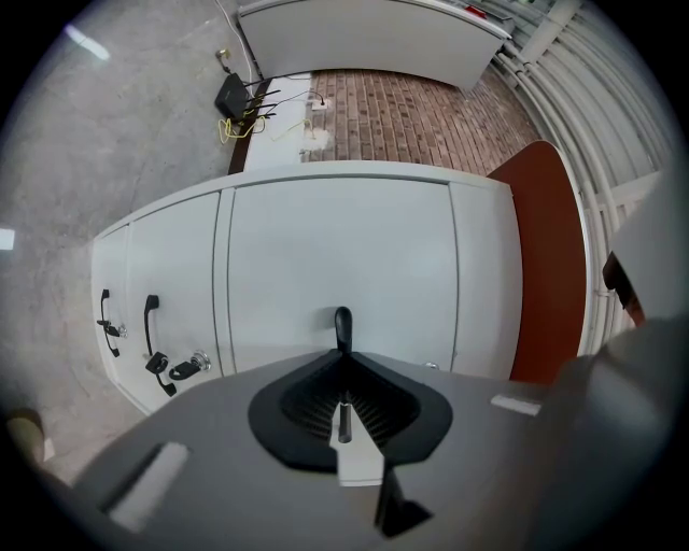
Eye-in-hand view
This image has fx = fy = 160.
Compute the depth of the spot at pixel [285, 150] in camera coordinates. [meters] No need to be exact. Seen from the camera, the spot at pixel [285, 150] lies at a depth of 0.67 meters.
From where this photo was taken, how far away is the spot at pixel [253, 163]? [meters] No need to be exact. The spot at pixel [253, 163] appears at a camera distance of 0.64 meters.
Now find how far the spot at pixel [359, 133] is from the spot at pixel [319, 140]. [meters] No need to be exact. distance from the spot at pixel [319, 140] to the spot at pixel [359, 133] is roughly 0.20 meters
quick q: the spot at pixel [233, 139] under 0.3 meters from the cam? No.
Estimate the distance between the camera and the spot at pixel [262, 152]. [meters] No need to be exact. The camera sees the spot at pixel [262, 152] at a depth of 0.65 meters.
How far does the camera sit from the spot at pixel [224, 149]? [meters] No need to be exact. The depth at the spot at pixel [224, 149] is 0.57 meters.
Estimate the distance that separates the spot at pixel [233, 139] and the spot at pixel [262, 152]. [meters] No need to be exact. The Euclidean distance from the spot at pixel [233, 139] to the spot at pixel [262, 152] measures 0.19 meters.
